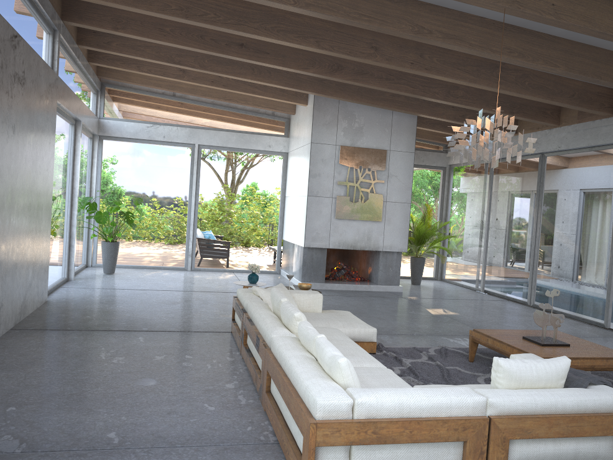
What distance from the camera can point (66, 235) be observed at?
9.17 meters

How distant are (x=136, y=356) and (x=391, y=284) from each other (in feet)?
21.2

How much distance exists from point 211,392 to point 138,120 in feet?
27.5

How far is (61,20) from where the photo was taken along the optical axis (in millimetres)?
7357

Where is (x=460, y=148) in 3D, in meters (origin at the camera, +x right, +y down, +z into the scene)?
(1.32, -0.70, 4.71)

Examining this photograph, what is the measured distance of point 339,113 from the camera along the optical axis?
1014cm

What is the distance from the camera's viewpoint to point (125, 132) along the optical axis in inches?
444

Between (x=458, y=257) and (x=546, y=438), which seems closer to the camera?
(x=546, y=438)

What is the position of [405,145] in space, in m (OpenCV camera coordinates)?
(1.89, -1.61, 10.48)

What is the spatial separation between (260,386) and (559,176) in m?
7.29

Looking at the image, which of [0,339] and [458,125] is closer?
[0,339]

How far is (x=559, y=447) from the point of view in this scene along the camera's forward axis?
3035 millimetres

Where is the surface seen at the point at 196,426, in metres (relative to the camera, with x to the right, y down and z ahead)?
(-0.71, 1.28, 3.59)

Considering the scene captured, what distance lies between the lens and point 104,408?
3791 millimetres

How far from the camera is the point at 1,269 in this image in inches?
211

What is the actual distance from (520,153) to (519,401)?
2.56m

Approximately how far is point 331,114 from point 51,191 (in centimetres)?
502

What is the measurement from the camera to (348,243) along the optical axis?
10.3 m

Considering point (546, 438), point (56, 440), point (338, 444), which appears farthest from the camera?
point (56, 440)

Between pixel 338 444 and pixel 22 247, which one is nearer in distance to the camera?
pixel 338 444

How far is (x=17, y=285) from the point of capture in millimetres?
5958

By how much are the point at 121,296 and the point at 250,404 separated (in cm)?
467

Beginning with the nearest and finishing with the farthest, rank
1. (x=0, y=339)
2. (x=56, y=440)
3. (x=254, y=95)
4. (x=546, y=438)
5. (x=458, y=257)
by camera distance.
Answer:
1. (x=546, y=438)
2. (x=56, y=440)
3. (x=0, y=339)
4. (x=254, y=95)
5. (x=458, y=257)
